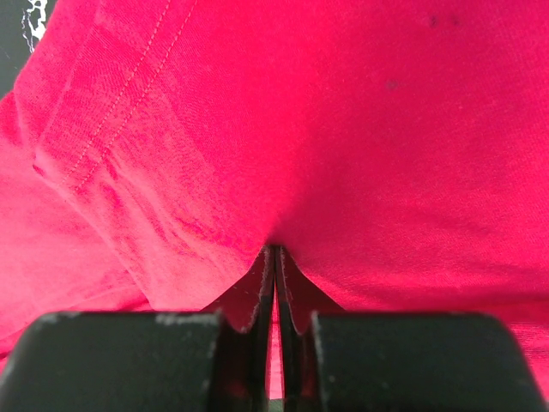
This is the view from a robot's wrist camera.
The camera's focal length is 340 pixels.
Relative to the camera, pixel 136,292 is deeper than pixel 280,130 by 77 mm.
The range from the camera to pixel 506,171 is 100 mm.
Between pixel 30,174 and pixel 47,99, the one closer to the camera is pixel 47,99.
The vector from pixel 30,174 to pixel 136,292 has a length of 81 mm.
